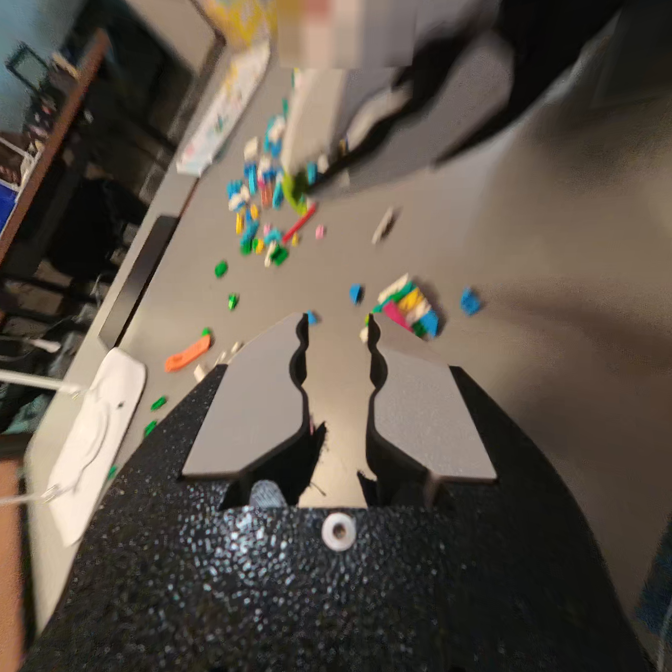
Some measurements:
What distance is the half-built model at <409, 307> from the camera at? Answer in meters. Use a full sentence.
Seen from the camera, the half-built model at <409, 307> lies at a depth of 0.183 m.

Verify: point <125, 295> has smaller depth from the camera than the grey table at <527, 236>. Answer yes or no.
no

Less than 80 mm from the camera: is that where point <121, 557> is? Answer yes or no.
yes

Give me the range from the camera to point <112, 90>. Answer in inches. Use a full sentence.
The estimated depth of point <112, 90> from the camera is 49.7 in.

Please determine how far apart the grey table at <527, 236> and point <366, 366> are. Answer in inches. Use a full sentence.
The Euclidean distance from the grey table at <527, 236> to point <366, 366> measures 4.9 in.

